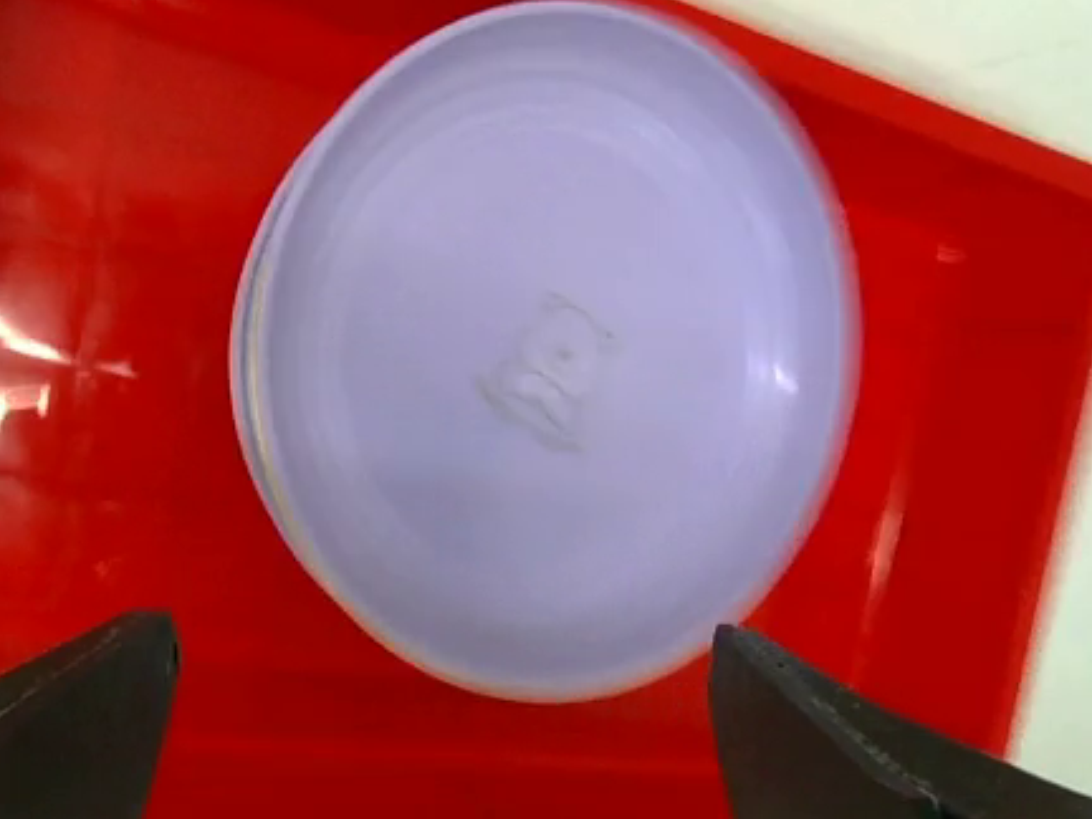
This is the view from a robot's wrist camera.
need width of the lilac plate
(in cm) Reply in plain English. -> Somewhere near 20.2 cm.
